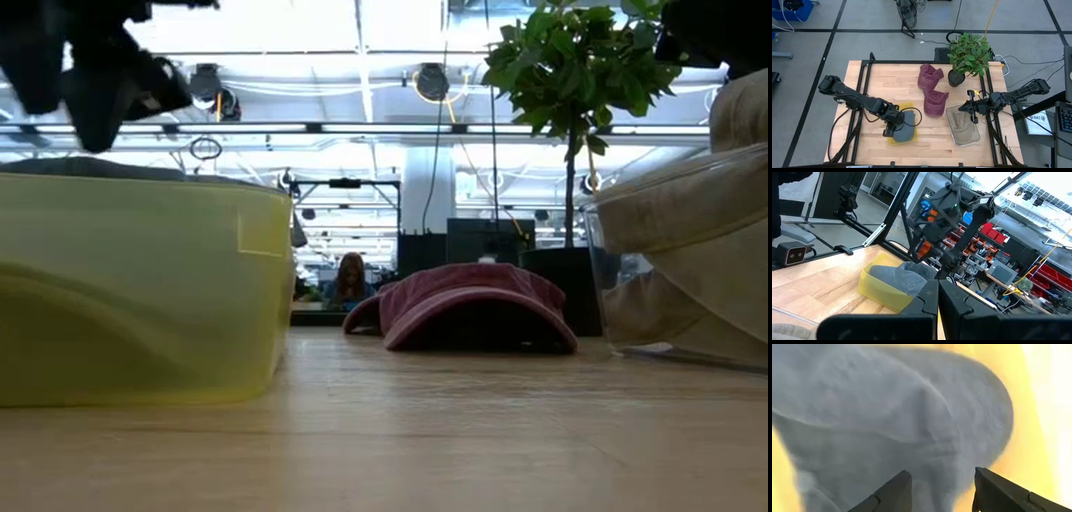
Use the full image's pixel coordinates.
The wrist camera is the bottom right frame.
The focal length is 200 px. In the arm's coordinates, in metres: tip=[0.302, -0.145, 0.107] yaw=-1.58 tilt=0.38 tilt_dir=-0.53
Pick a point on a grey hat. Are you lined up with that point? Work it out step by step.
Grey hat: pixel (890, 430)
Spot straight below the gripper: (916, 455)
Gap right in the picture ≈ -0.025 m
Gap up in the picture ≈ 0.024 m
Picture right, in the arm's axes = (cos(yaw), sin(yaw)) = (cos(-1.58), sin(-1.58)) = (-0.009, -1.000)
Picture up, in the arm's axes = (-sin(yaw), cos(yaw)) = (1.000, -0.009)
Move = gap right · picture right + gap up · picture up = -0.025 · (-0.009, -1.000) + 0.024 · (1.000, -0.009) = (0.024, 0.025) m
Goal = tip + move = (0.302, -0.145) + (0.024, 0.025) = (0.326, -0.120) m
Distance to move = √(0.024² + 0.025²) = 0.035 m
Lined up (within 0.02 m)? 0.035 ≥ 0.02, so no
